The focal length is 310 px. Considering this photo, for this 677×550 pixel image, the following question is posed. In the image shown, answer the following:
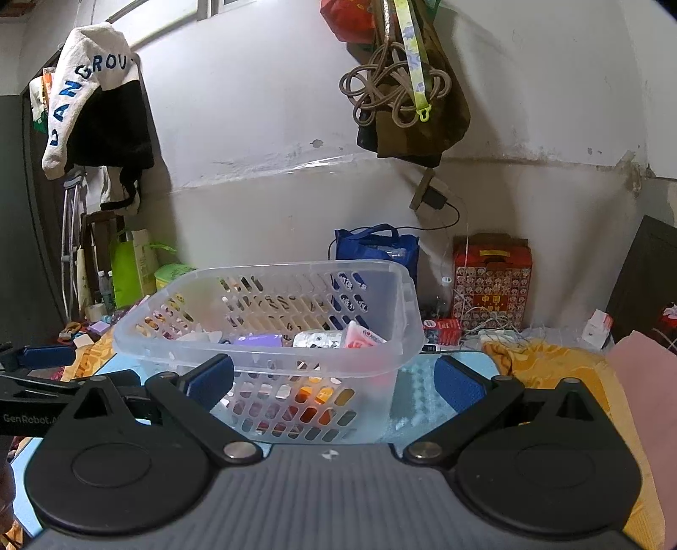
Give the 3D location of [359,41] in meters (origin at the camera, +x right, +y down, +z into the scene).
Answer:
(0.067, -0.651, 0.666)

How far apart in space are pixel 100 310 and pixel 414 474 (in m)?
1.564

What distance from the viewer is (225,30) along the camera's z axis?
0.807 m

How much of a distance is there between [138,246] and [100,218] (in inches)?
17.09

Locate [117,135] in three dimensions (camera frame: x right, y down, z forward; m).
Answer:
(-0.777, -0.527, 0.837)

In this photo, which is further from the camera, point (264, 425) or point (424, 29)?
point (424, 29)

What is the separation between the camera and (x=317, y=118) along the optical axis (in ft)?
2.903

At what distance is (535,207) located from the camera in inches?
32.30

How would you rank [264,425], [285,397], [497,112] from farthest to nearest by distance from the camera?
[497,112], [264,425], [285,397]

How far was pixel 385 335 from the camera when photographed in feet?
1.204

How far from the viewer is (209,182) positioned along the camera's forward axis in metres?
1.042

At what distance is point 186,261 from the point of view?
1187 millimetres

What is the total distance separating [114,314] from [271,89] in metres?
1.073

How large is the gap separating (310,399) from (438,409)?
0.482ft

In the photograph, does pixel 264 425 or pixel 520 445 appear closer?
pixel 520 445

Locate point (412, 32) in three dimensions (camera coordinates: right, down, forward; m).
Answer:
(0.162, -0.523, 0.489)

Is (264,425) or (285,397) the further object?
(264,425)

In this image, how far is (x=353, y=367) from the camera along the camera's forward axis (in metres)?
0.196

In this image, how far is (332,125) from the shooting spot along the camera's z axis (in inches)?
34.80

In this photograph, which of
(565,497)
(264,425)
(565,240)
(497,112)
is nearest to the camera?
(565,497)

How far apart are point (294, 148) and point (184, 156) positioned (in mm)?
448

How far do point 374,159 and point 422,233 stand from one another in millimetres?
271

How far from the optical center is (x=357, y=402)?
0.755 feet
